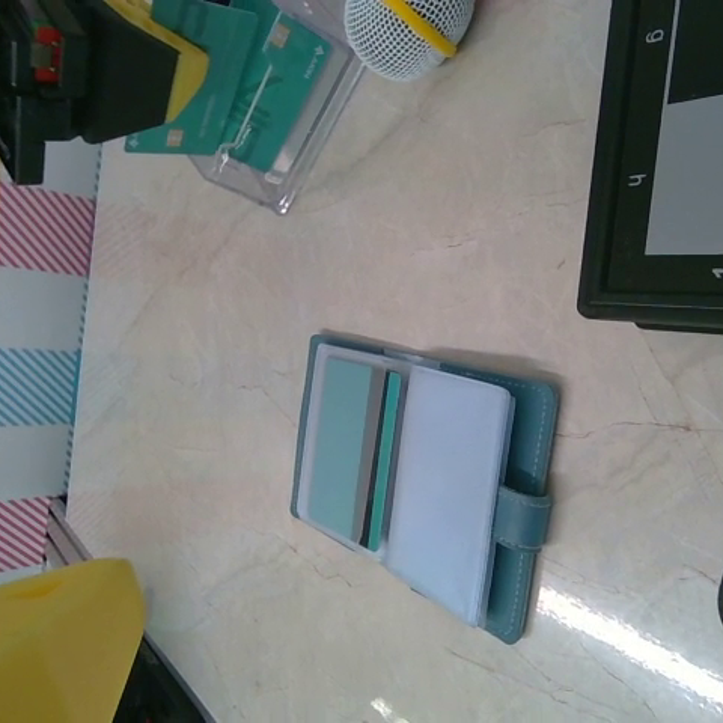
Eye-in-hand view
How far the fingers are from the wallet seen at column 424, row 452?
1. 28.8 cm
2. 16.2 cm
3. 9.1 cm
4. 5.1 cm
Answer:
2
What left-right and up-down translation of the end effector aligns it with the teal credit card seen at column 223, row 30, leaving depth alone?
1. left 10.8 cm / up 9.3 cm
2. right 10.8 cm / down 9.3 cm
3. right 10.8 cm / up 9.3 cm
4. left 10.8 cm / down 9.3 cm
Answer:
1
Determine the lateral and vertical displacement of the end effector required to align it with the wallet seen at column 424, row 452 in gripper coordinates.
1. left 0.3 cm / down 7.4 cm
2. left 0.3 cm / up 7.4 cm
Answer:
1
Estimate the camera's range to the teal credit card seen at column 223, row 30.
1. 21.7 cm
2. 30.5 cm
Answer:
2
